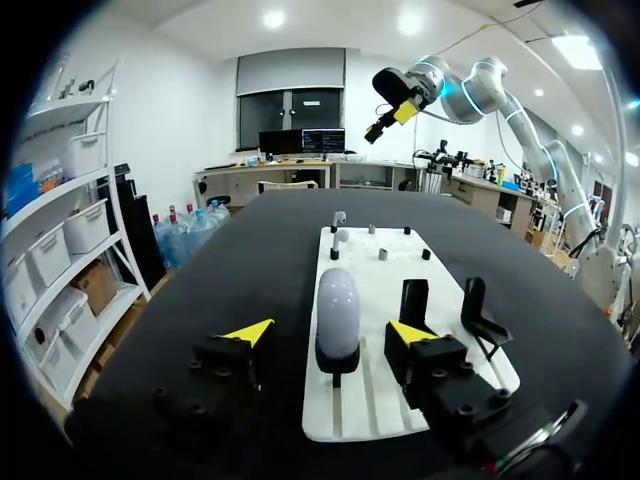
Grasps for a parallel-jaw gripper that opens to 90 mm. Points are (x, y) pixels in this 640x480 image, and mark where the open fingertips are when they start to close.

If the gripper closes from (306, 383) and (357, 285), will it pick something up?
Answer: Yes

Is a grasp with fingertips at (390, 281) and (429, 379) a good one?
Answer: No

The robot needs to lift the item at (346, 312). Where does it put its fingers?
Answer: [[299, 328], [375, 331]]

